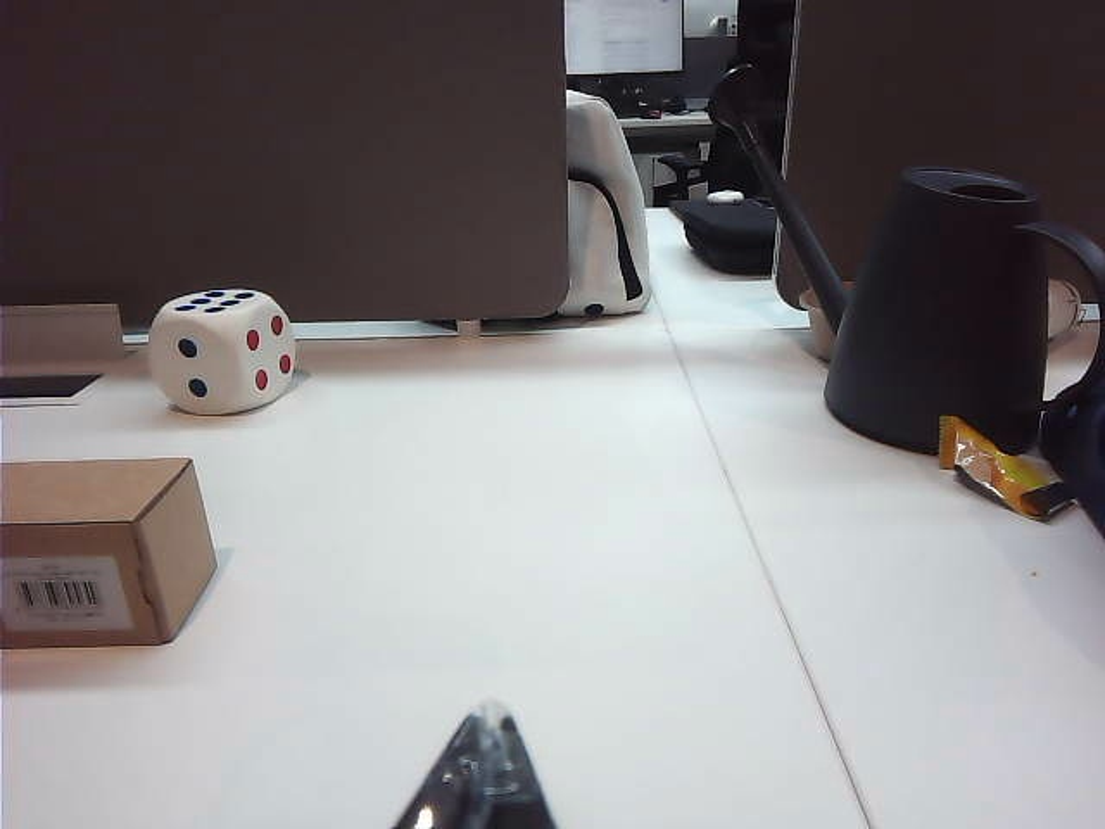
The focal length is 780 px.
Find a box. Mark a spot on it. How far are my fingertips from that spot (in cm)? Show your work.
Where the fingertips would meet: pixel (488, 717), depth ~ 9.6 cm
Box: pixel (106, 539), depth ~ 34.9 cm
Ahead = object depth - fingertip depth = 34.9 - 9.6 = 25.3 cm
Right of the fingertips ~ -19.3 cm
Down from the fingertips ~ 1.9 cm
Distance = sqrt(ahead**2 + right**2 + down**2) = sqrt(25.3**2 + (-19.3)**2 + 1.9**2) = 31.9 cm
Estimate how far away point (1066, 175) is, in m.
0.680
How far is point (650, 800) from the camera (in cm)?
28.7
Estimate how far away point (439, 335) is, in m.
0.787
